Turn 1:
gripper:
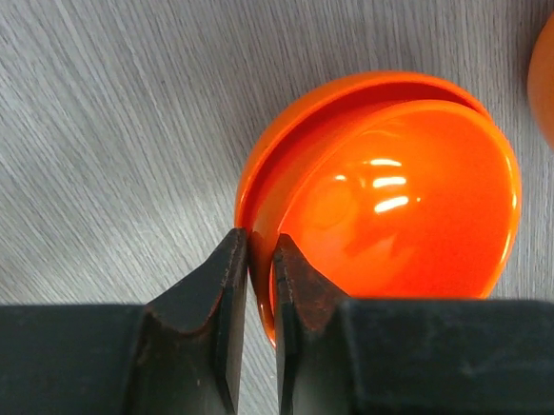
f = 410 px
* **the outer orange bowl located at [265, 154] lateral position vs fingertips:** right by 0.3 centimeters
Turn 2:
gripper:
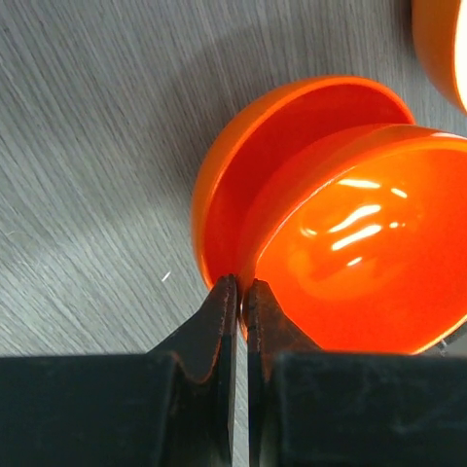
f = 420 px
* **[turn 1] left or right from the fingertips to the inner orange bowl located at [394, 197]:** right
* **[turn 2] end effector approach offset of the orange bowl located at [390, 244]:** 3.7 centimeters
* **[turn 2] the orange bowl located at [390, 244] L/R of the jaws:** right
